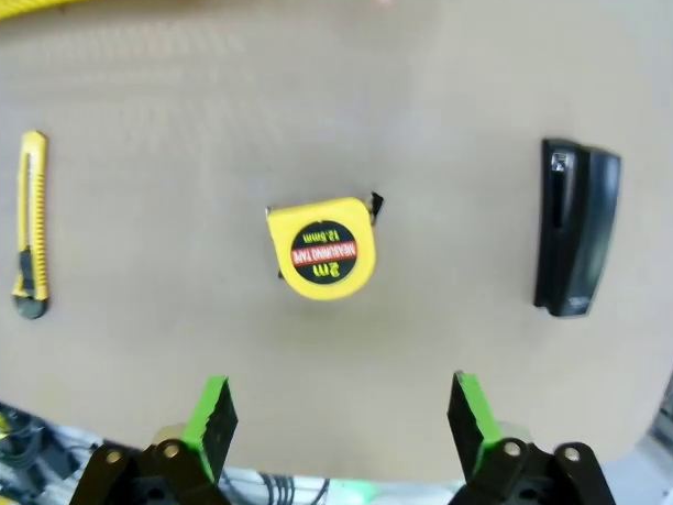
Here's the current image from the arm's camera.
Checking: how far is the yellow-and-black tape measure near <321, 251> from my camera right now? (in cm) Number only.
Answer:
23
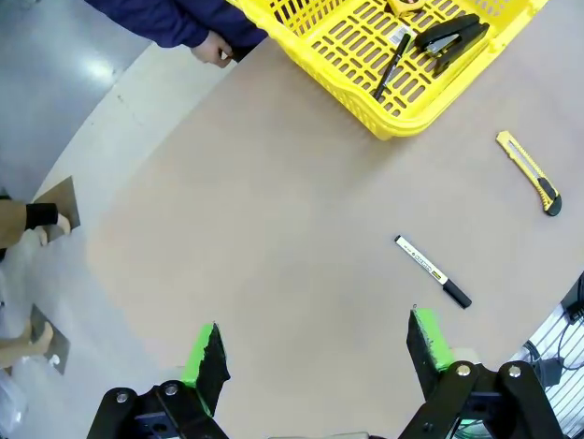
Checking: how far is the pen near <391, 65> from my camera right now? (in cm) Number only.
Answer:
42
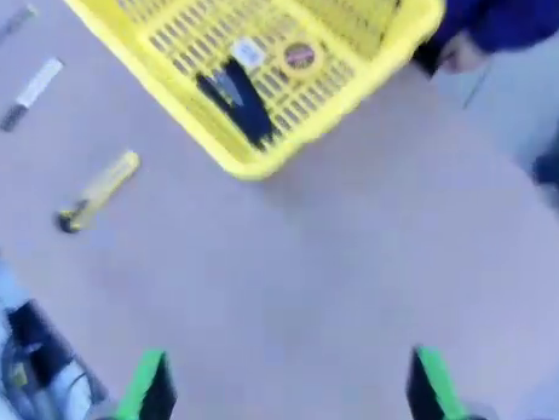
Checking: how far is the stapler near <241, 102> from my camera right now? (in cm) Number only.
Answer:
52
